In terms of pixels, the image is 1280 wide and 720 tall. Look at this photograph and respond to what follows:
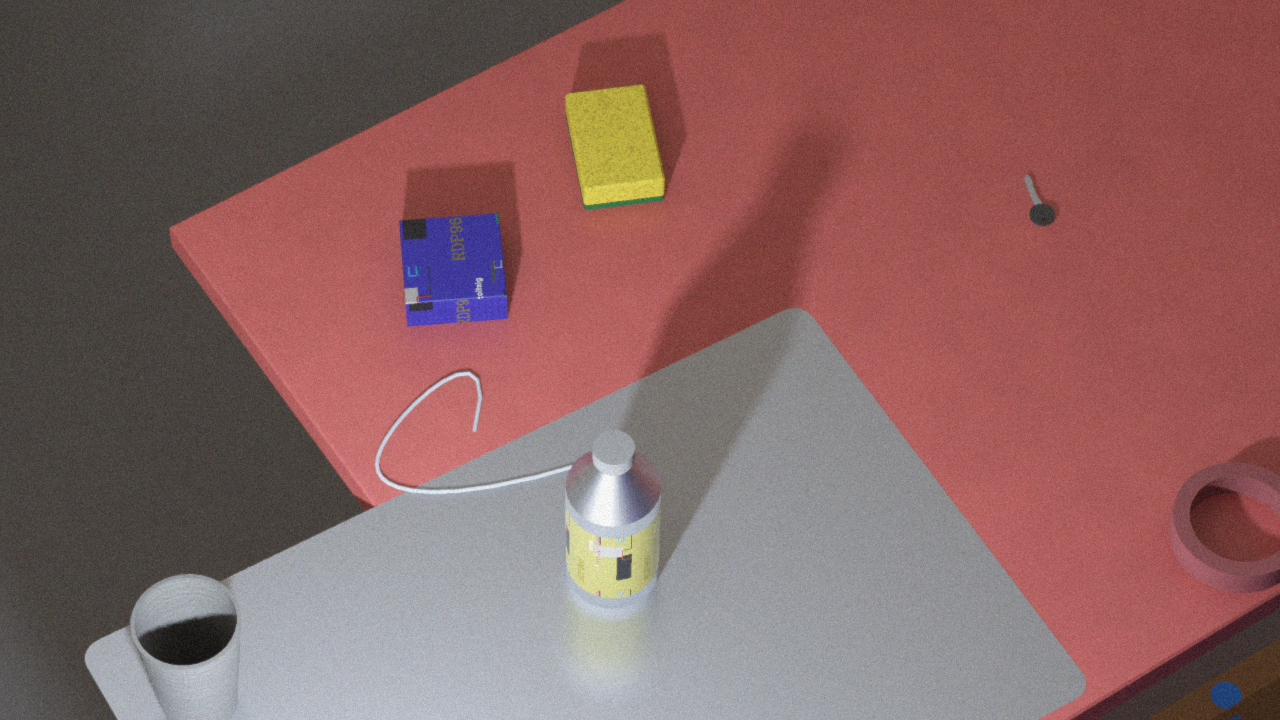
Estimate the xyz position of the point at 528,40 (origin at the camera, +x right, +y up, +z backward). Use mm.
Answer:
(-128, 366, -4154)

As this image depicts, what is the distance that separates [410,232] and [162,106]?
4.326 feet

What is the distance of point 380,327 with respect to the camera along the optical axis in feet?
9.265

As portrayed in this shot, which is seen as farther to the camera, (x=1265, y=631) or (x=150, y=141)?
(x=150, y=141)

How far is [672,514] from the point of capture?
2728 millimetres

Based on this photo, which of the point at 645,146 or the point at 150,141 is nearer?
the point at 645,146

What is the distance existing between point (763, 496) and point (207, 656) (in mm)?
436

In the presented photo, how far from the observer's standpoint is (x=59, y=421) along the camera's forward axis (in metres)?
3.846

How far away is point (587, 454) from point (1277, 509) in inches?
21.02

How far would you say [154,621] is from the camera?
8.444 feet

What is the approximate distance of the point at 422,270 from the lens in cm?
281.7

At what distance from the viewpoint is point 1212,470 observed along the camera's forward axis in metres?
2.728

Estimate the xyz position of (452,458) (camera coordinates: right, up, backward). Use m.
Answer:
(-0.143, -0.075, -2.755)

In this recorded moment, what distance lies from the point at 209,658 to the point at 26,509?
47.27 inches

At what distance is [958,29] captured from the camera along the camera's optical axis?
3005 mm

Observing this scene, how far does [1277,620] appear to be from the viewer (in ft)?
12.217

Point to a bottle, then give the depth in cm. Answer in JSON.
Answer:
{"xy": [613, 523], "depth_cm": 258.6}

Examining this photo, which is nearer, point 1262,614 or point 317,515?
point 1262,614
